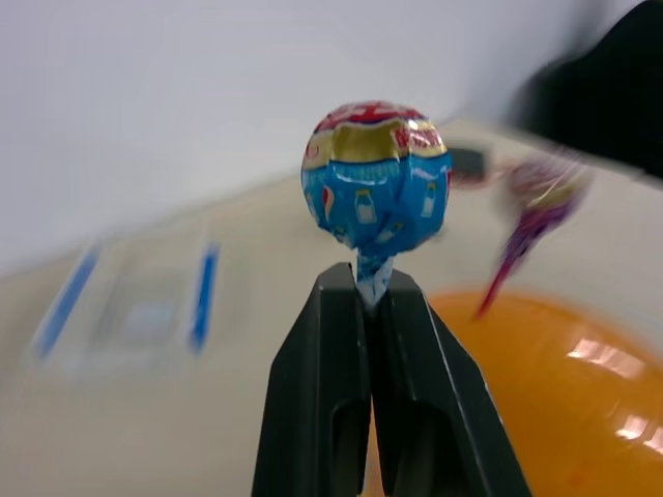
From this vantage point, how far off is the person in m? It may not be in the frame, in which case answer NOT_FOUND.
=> NOT_FOUND
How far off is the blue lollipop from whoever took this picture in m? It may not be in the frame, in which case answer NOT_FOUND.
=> 0.073 m.
